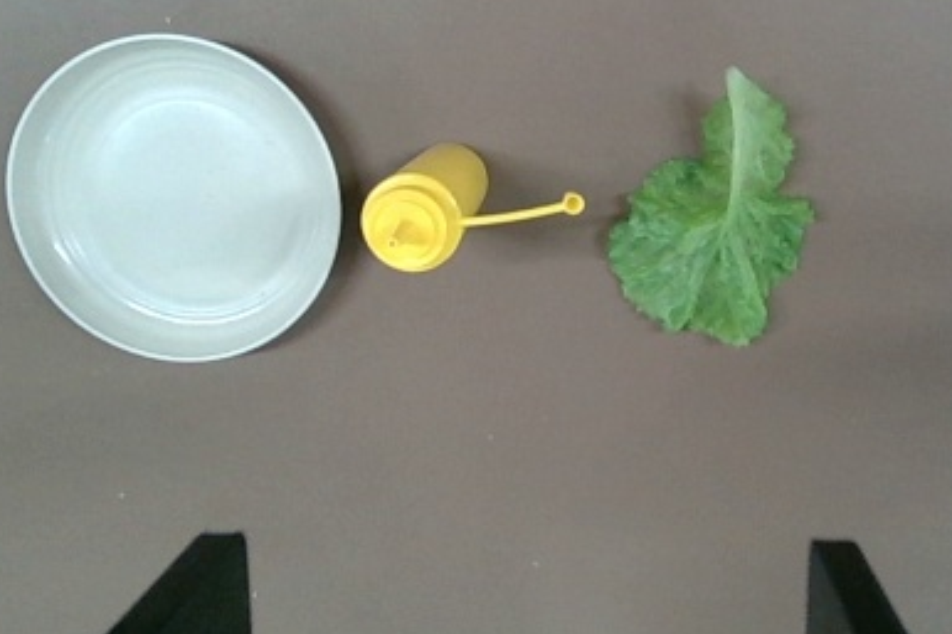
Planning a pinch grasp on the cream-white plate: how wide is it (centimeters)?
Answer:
20 centimetres
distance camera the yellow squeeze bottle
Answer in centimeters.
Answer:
44 centimetres
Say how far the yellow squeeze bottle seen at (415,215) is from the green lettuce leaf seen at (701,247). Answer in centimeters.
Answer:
21 centimetres
